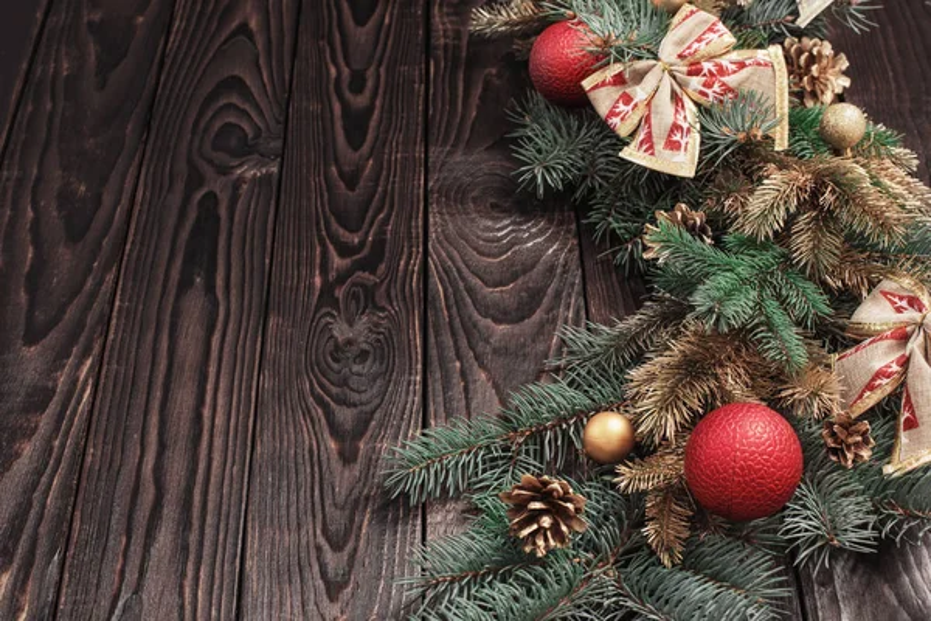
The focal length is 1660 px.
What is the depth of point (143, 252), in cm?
118.3
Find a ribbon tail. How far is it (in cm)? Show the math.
Position in the image: (779, 98)
Endpoints: (778, 45), (782, 149)
Apparent span = √((782 - 778)² + (149 - 45)²) = 104 px
Real span ≈ 6.8 cm
Depth = focal length × real span / apparent span = 1660 × 6.8 / 104 = 108.5 cm
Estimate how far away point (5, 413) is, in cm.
109.4
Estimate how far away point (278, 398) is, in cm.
110.3
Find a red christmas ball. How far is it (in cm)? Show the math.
Position in the image: (744, 461)
Endpoints: (692, 492), (793, 430)
Apparent span = √((793 - 692)² + (492 - 430)²) = 119 px
Real span ≈ 6.6 cm
Depth = focal length × real span / apparent span = 1660 × 6.6 / 119 = 92.1 cm
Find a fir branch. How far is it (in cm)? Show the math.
Position in the image: (503, 440)
Endpoints: (388, 486), (621, 390)
Apparent span = √((621 - 388)² + (486 - 390)²) = 252 px
Real span ≈ 15.9 cm
Depth = focal length × real span / apparent span = 1660 × 15.9 / 252 = 104.7 cm
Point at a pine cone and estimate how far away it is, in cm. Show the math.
Position in the image: (543, 513)
Endpoints: (512, 488), (570, 534)
Apparent span = √((570 - 512)² + (534 - 488)²) = 74 px
Real span ≈ 4.3 cm
Depth = focal length × real span / apparent span = 1660 × 4.3 / 74 = 96.5 cm
